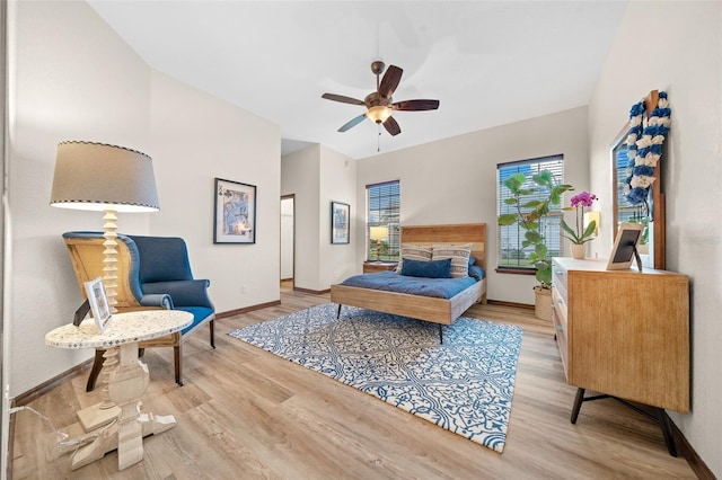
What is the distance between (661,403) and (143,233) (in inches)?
160

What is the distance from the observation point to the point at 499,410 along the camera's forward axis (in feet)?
5.33

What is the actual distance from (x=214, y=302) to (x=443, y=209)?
12.8ft

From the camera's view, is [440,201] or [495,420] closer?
[495,420]

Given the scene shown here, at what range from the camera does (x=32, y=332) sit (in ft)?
5.78

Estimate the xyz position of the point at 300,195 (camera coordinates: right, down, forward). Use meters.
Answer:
(-1.23, -0.91, 5.34)

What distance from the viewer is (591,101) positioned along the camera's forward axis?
3.29 meters

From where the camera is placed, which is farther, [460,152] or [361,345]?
[460,152]

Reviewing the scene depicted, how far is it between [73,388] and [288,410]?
162cm

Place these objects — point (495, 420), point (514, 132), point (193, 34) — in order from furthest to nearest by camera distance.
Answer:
point (514, 132)
point (193, 34)
point (495, 420)

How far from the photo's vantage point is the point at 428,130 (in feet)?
14.2

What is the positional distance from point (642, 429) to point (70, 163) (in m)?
3.35

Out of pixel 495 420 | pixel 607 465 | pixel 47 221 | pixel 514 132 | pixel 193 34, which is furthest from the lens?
pixel 514 132

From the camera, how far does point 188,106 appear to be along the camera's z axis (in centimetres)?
313

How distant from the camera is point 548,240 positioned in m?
3.87

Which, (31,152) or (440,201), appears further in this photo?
(440,201)

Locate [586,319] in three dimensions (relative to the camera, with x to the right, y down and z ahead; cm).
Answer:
(124, 44, 145)

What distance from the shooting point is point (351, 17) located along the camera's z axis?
83.9 inches

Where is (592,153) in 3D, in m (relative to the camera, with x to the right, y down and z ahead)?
(2.85, -1.06, 3.22)

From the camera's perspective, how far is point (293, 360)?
90.5 inches

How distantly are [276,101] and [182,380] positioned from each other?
10.7ft

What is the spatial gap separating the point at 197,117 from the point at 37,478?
10.9 ft

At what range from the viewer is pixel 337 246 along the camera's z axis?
550 cm
